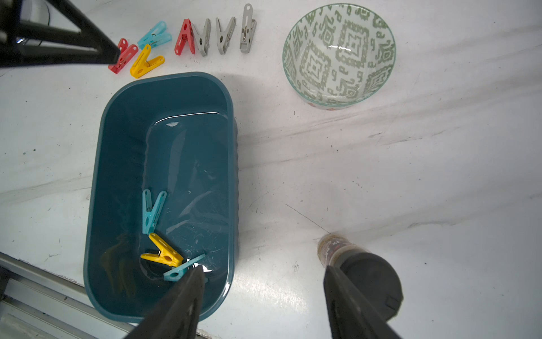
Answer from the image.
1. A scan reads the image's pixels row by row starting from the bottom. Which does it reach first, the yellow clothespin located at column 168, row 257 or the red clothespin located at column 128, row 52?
The yellow clothespin
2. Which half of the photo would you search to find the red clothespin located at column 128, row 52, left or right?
Left
